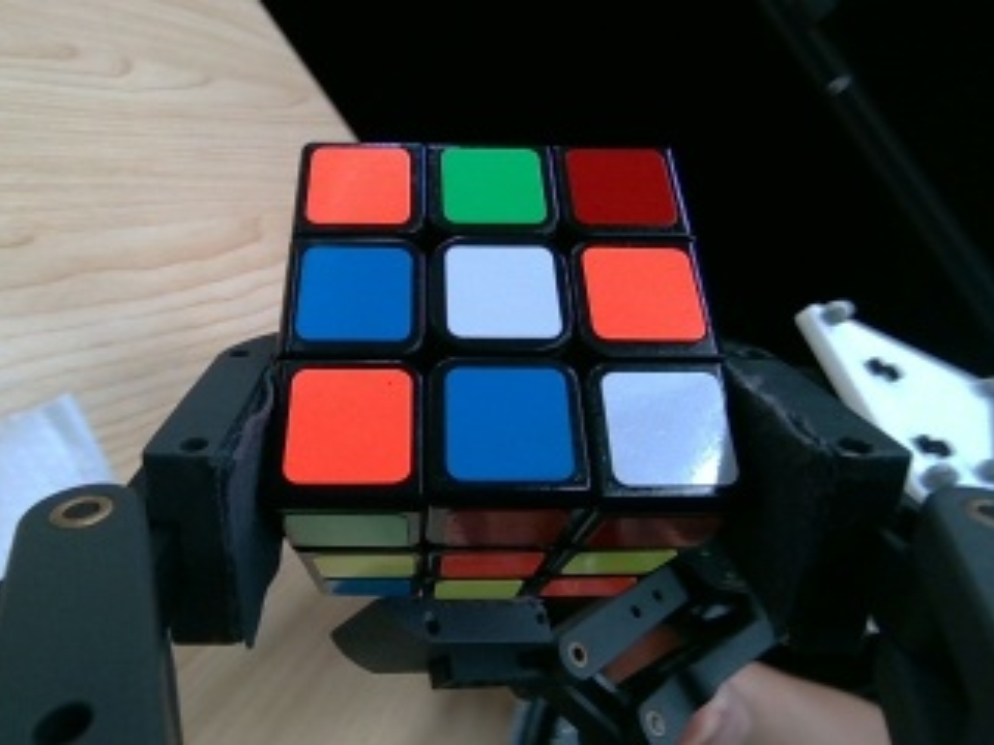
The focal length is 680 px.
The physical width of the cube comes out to 2.3 in.
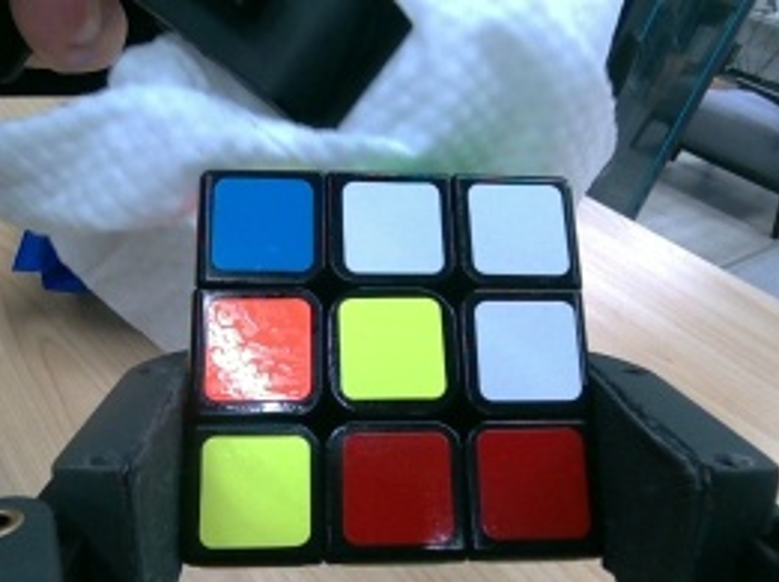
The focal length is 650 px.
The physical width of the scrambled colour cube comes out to 2.1 in.
